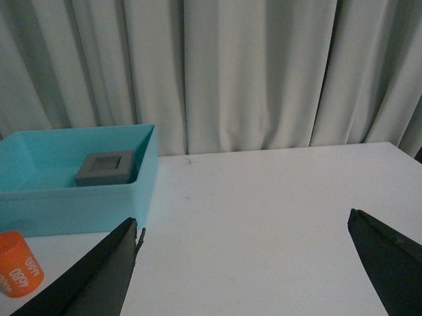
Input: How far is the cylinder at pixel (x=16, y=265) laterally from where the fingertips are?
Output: 25.7 centimetres left, approximately.
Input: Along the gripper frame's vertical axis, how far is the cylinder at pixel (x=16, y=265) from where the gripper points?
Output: Shift 21.2 centimetres down to line up.
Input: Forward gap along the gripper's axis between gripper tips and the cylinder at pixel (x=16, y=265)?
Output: Around 14.4 centimetres forward.
